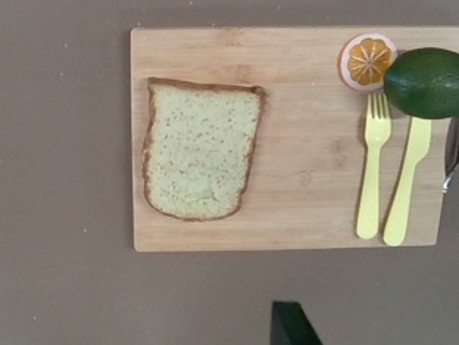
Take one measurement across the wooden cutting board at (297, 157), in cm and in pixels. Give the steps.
Real size ≈ 23.6 cm
Edge pixels: (297, 28), (297, 248)
Apparent size = 248 − 28 = 220 px
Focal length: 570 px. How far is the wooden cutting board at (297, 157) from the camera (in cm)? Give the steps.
Depth = focal length × real size ÷ apparent size = 570 × 23.6 ÷ 220 = 61.1 cm
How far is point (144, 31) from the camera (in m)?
0.551
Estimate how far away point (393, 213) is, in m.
0.597
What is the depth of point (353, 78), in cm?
55.9
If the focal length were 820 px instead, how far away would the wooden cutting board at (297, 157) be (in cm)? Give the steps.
Depth = focal length × real size ÷ apparent size = 820 × 23.6 ÷ 220 = 88.0 cm
